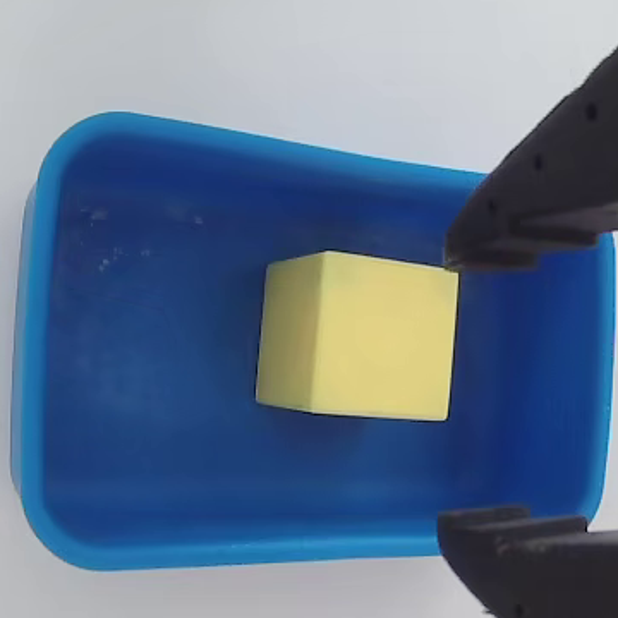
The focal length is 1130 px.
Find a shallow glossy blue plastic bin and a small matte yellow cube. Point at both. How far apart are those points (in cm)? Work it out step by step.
Shallow glossy blue plastic bin: pixel (78, 390), depth ≈ 24.4 cm
Small matte yellow cube: pixel (354, 337), depth ≈ 23.2 cm
Offset across the image ≈ 6.1 cm
Depth offset = 24.4 - 23.2 = 1.2 cm
Straight-line distance = √(offset across the image² + depth offset²) = √(6.1² + 1.2²) = 6.2 cm
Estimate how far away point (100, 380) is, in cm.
24.6
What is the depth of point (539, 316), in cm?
28.0
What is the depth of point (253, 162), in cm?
21.9
